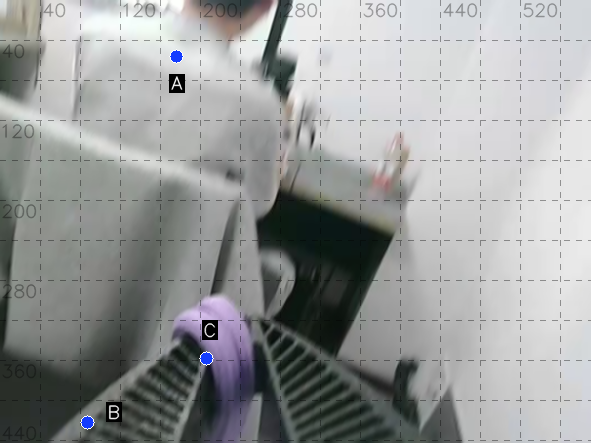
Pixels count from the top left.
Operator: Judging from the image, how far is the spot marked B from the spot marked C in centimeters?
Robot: Approximately 2.9 cm.
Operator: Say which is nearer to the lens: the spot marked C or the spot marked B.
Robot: The spot marked B is closer to the camera.
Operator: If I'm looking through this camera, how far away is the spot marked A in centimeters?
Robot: Roughly 77.7 cm from the viewpoint.
